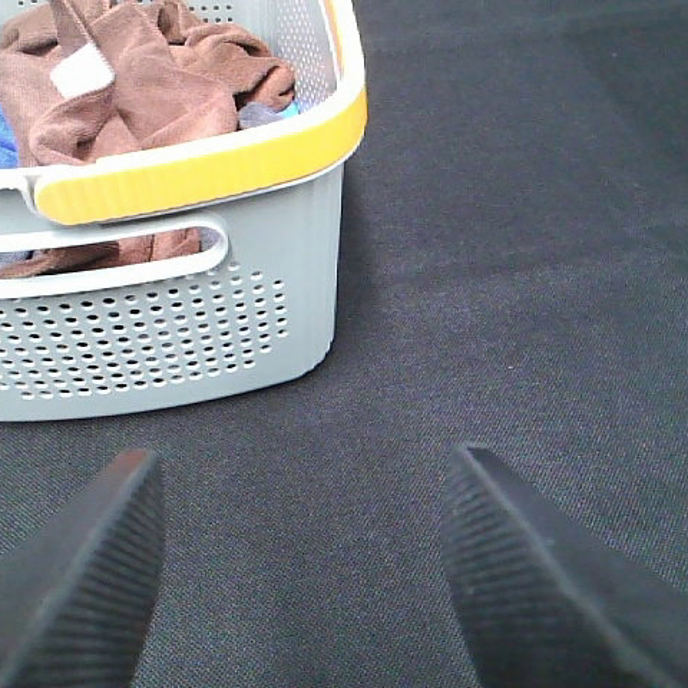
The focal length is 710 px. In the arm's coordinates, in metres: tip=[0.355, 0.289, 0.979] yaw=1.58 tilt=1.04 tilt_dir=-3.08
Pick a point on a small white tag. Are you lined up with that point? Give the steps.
Small white tag: pixel (79, 68)
Going straight down, the gripper lands: below the image
Offset right in the image ≈ -0.147 m
Offset up in the image ≈ 0.348 m
Image right, in the arm's axes = (cos(yaw), sin(yaw)) = (cos(1.58), sin(1.58)) = (-0.009, 1.000)
Image up, in the arm's axes = (-sin(yaw), cos(yaw)) = (-1.000, -0.009)
Move = offset right × image right + offset up × image up = -0.147 × (-0.009, 1.000) + 0.348 × (-1.000, -0.009) = (-0.347, -0.150) m
New position = tip + move = (0.355, 0.289) + (-0.347, -0.150) = (0.008, 0.139) m
Distance to move = √((-0.347)² + (-0.150)²) = 0.378 m
Lined up (within 0.02 m)? 0.378 ≥ 0.02, so no
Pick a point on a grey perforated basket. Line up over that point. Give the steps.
Grey perforated basket: pixel (131, 336)
Going straight down, the gripper lands: below the image
Offset right in the image ≈ -0.097 m
Offset up in the image ≈ 0.166 m
Image right, in the arm's axes = (cos(yaw), sin(yaw)) = (cos(1.58), sin(1.58)) = (-0.009, 1.000)
Image up, in the arm's axes = (-sin(yaw), cos(yaw)) = (-1.000, -0.009)
Move = offset right × image right + offset up × image up = -0.097 × (-0.009, 1.000) + 0.166 × (-1.000, -0.009) = (-0.165, -0.098) m
New position = tip + move = (0.355, 0.289) + (-0.165, -0.098) = (0.190, 0.191) m
Distance to move = √((-0.165)² + (-0.098)²) = 0.192 m
Lined up already (within 0.02 m)? 0.192 ≥ 0.02, so no
